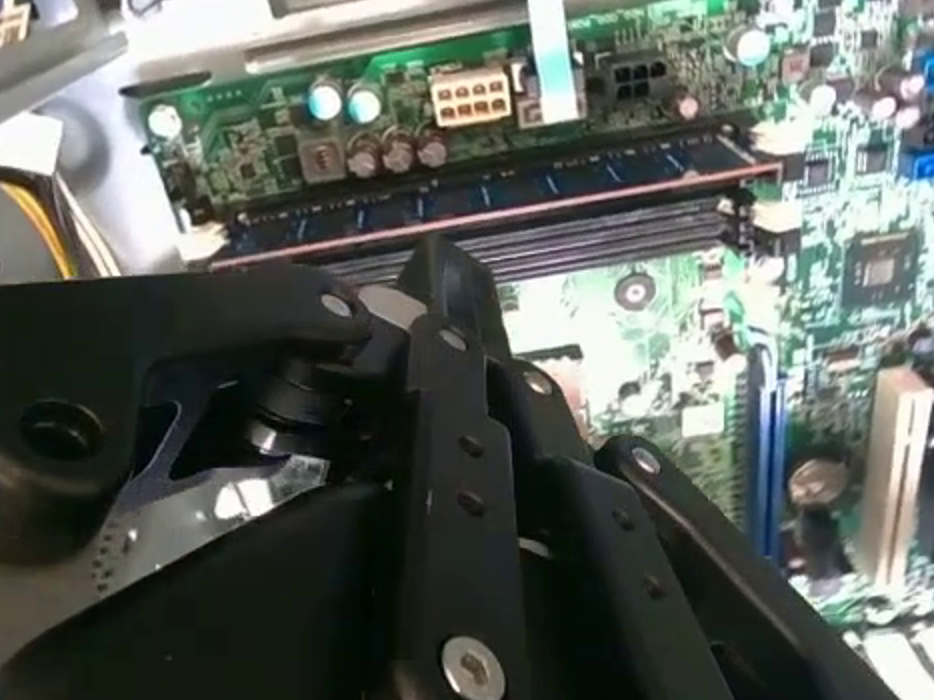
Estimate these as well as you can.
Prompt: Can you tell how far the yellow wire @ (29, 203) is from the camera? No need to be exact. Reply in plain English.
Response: In this image, the depth of the yellow wire @ (29, 203) is roughly 21 centimetres.

